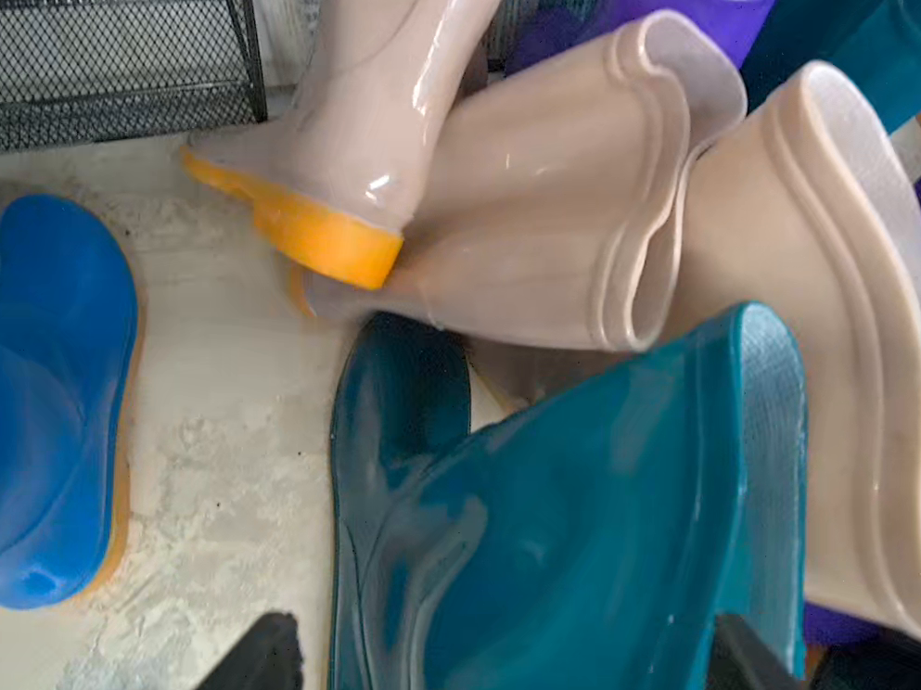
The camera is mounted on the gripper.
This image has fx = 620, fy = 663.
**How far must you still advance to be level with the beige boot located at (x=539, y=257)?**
about 17.1 cm

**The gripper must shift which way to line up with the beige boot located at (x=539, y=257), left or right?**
right

